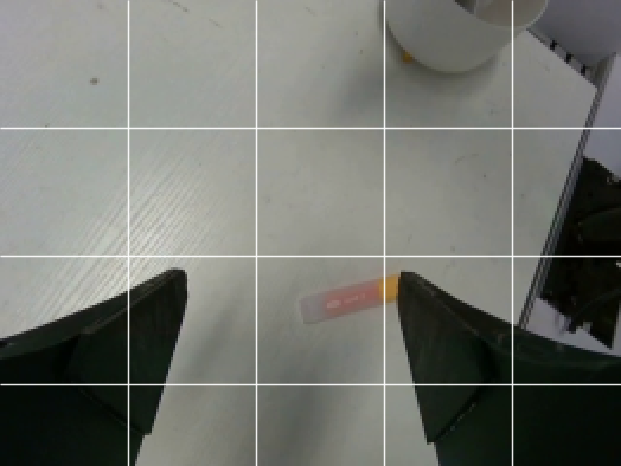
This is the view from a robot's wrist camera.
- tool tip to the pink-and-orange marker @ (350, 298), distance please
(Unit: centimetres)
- About 20.9 cm straight-line.
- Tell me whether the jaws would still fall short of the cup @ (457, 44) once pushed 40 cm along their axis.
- No
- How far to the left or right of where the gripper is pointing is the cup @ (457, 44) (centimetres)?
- 15.6 cm to the right, more or less.
